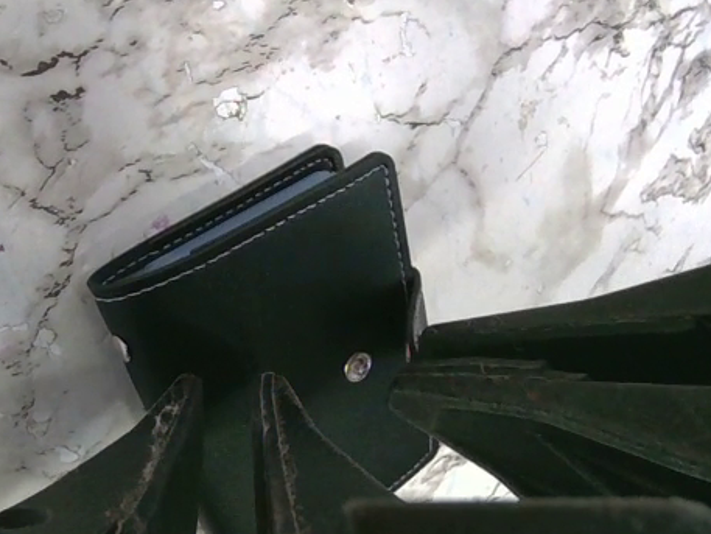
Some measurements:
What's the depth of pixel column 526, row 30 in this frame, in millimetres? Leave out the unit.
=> 224
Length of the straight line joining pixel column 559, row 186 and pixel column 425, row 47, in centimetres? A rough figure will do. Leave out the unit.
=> 9
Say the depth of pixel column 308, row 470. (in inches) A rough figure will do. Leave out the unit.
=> 3
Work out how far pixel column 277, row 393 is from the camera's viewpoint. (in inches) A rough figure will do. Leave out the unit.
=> 5
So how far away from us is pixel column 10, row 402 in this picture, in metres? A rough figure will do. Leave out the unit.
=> 0.13
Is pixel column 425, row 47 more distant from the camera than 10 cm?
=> Yep
